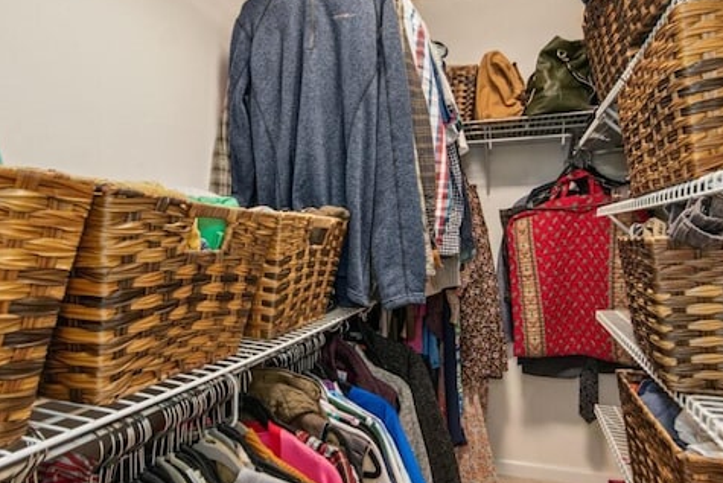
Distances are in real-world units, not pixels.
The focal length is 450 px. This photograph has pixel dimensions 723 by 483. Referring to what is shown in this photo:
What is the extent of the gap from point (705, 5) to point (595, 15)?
738 millimetres

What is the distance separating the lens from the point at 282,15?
1194 mm

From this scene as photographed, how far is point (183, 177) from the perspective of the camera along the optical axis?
1145 mm

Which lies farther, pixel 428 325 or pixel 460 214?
pixel 428 325

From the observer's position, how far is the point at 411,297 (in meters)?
1.04

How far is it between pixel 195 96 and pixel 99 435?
91 cm

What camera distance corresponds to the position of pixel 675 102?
654 millimetres

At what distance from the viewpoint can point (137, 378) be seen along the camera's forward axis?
549 mm

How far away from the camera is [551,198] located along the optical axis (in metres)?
1.92

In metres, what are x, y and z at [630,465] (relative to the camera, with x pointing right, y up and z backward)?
(0.62, -0.52, -1.01)

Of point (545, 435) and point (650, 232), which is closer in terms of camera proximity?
point (650, 232)

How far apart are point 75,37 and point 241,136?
0.44 meters

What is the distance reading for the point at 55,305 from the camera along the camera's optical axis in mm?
440

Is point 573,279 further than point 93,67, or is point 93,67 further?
point 573,279

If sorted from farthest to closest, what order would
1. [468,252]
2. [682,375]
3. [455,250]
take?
[468,252] → [455,250] → [682,375]

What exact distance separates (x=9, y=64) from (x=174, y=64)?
387 mm

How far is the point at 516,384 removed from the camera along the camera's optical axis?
6.95 ft

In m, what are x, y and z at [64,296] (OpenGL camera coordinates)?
(-0.31, -0.06, -0.49)

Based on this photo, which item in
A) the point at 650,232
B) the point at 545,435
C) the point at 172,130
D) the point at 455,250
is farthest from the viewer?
the point at 545,435

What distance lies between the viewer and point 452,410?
5.68 feet

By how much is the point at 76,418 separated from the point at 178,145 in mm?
788

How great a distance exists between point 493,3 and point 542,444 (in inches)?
83.9

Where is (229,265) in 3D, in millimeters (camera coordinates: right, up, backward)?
(-197, -36, -685)
